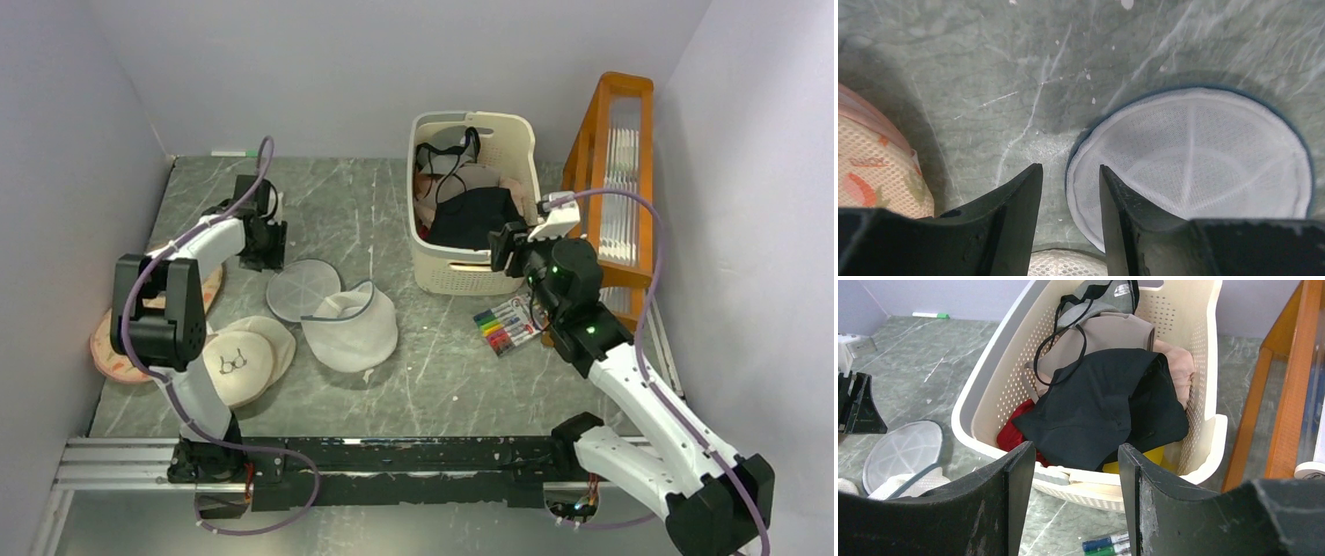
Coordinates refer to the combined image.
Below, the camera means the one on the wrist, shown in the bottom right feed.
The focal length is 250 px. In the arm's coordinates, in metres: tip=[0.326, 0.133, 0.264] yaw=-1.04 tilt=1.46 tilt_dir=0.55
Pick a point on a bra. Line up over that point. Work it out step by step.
Bra: at (1107, 406)
Spot straight below the gripper: (1089, 482)
Offset right in the image ≈ 0.019 m
Offset up in the image ≈ 0.080 m
Image right, in the arm's axes = (cos(yaw), sin(yaw)) = (cos(-1.04), sin(-1.04)) = (0.506, -0.862)
Image up, in the arm's axes = (-sin(yaw), cos(yaw)) = (0.862, 0.506)
Move = offset right × image right + offset up × image up = 0.019 × (0.506, -0.862) + 0.080 × (0.862, 0.506) = (0.079, 0.024) m
Target = tip + move = (0.326, 0.133) + (0.079, 0.024) = (0.405, 0.157) m
Distance to move = √(0.079² + 0.024²) = 0.083 m
Lined up before the move (within 0.02 m)? 0.083 ≥ 0.02, so no
